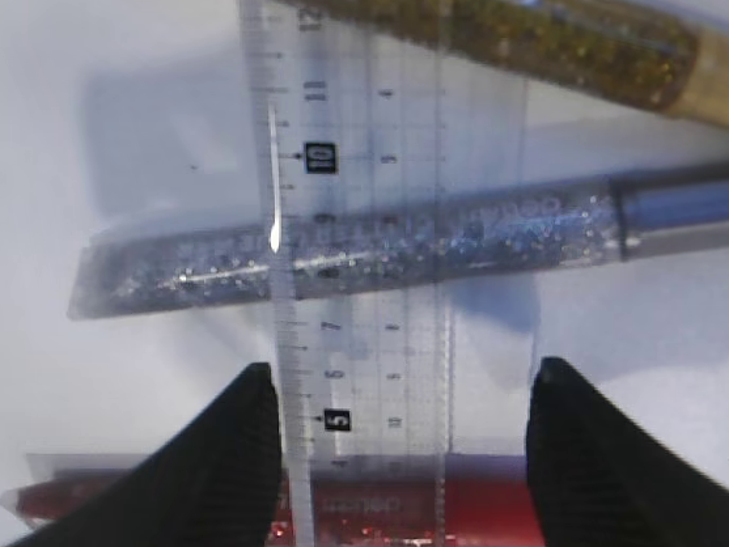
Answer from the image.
Q1. How much should the hand move up or down, in its own frame, to line up with the gold pen (cm)?
A1. Roughly 6.3 cm up.

Q2. What lateral offset separates the gold pen from the gripper's fingertips (cm)?
A2. Around 2.1 cm to the right.

